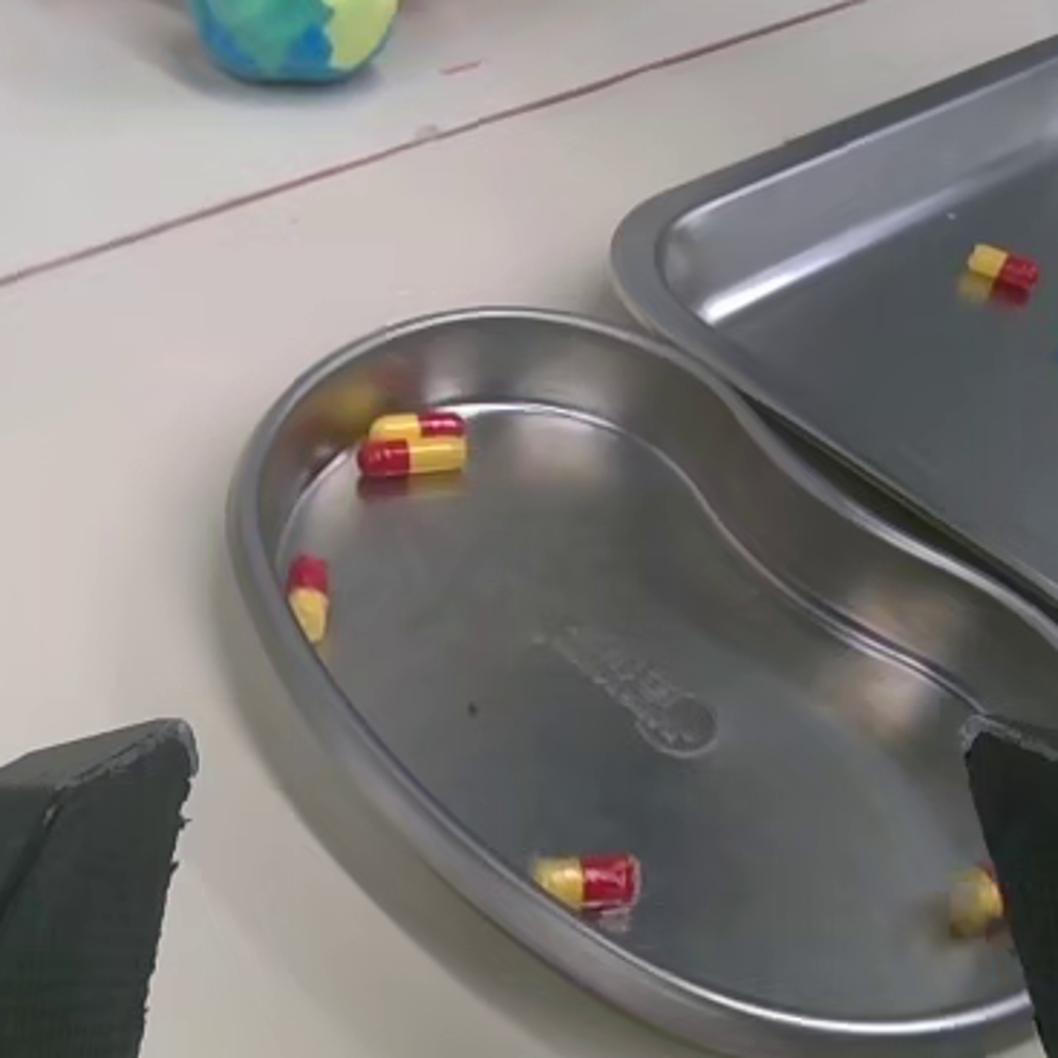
Q1. Looking at this image, is the red-yellow capsule placed to the right or the left of the tray located at [629, 638]?
A1. Left.

Q2. Would the tray located at [629, 638] be too wide for fingers opened to 34 cm? Answer yes or no.
A2. No.

Q3. For the tray located at [629, 638] to reach the red-yellow capsule, which vertical direction in the image does it need to move?
A3. Up.

